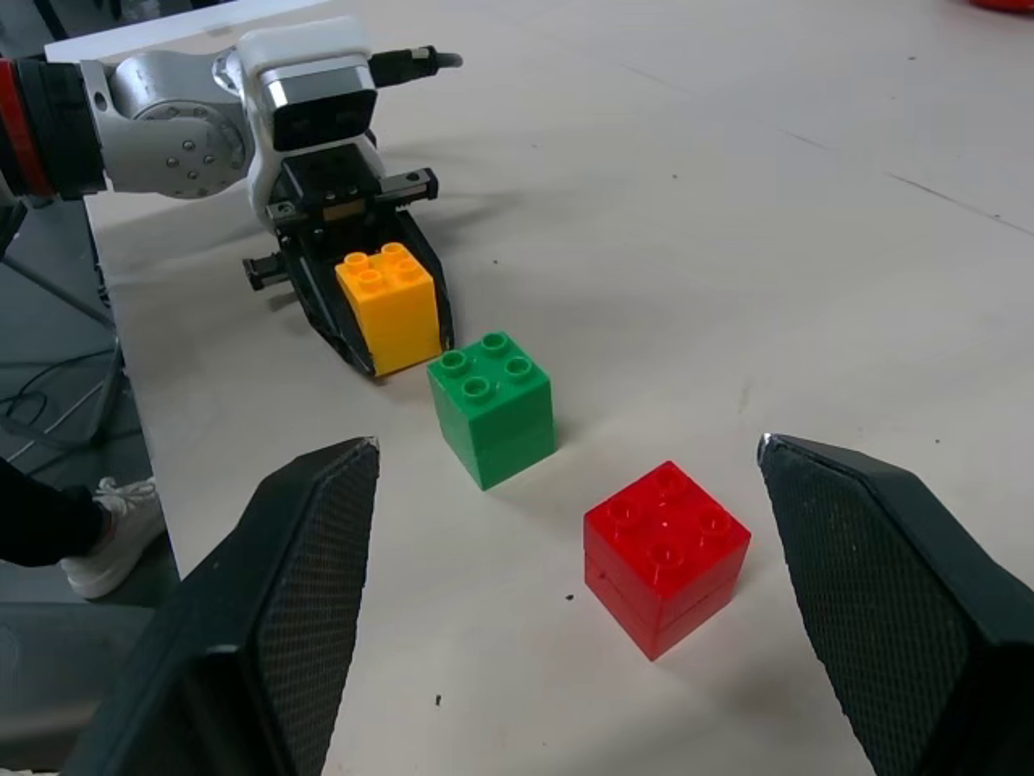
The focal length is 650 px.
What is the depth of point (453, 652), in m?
0.18
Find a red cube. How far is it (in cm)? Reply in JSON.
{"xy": [666, 550], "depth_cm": 15.8}
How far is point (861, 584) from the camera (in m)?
0.07
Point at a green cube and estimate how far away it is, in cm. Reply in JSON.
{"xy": [493, 395], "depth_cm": 20.2}
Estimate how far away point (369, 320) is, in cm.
24.6
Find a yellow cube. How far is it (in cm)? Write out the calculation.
Location: (390, 290)
Edges: (375, 254), (417, 360)
Apparent size = sqrt((417 - 375)**2 + (360 - 254)**2) = 114 px
Physical size ~ 4.6 cm
Depth = focal length * physical size / apparent size = 650 * 4.6 / 114 = 26.2 cm
